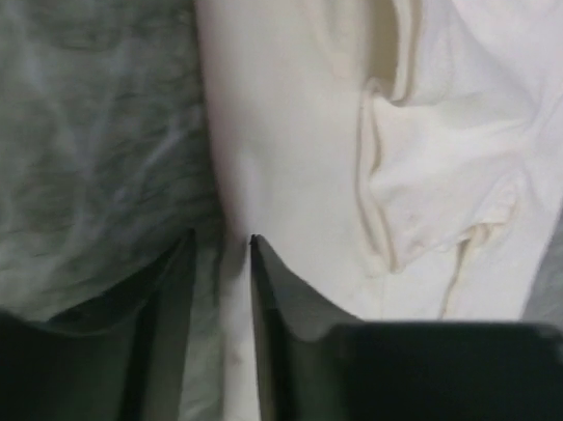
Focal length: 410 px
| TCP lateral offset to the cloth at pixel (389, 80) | right 2.5in |
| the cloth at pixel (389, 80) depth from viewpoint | 6.1in |
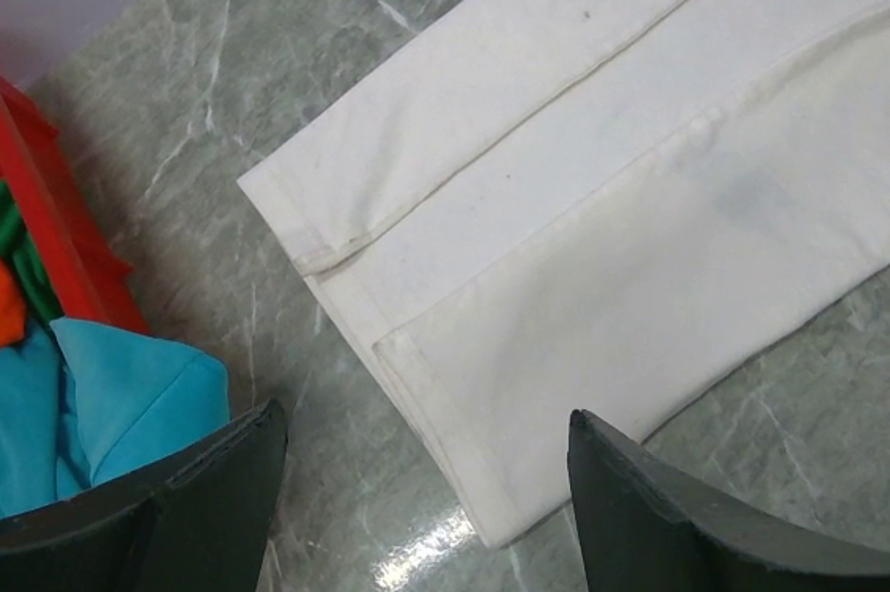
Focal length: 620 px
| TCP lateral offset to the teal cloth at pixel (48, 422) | left 8.7in |
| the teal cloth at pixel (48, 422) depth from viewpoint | 13.6in |
